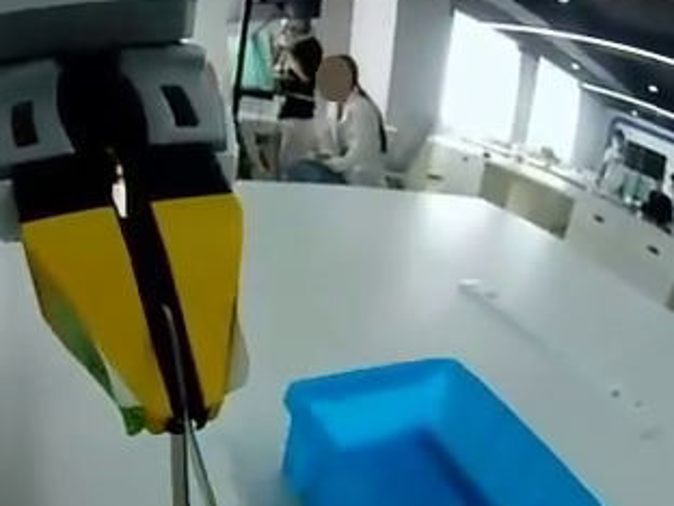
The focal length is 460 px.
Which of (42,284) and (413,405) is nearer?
(42,284)

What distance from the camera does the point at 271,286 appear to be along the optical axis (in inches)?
17.36

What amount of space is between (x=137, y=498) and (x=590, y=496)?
23.1cm

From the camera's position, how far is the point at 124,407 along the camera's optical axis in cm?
7.3

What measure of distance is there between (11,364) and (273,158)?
7.522 ft

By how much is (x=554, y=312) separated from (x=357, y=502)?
485mm

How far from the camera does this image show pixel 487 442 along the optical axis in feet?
0.791

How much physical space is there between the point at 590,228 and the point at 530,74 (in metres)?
3.332

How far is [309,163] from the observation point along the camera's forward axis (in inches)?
94.98

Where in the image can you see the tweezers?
(180, 496)

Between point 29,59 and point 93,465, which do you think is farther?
point 93,465

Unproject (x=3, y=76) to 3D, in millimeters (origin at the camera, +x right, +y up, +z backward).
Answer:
(-98, 62, -108)

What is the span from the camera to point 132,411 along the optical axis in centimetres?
7.5

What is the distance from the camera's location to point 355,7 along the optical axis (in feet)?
13.442

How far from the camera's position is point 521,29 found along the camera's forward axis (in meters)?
4.659

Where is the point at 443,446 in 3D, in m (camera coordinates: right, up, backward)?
(0.072, -0.115, -0.264)

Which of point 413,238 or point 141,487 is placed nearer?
point 141,487

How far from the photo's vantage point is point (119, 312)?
0.254 feet
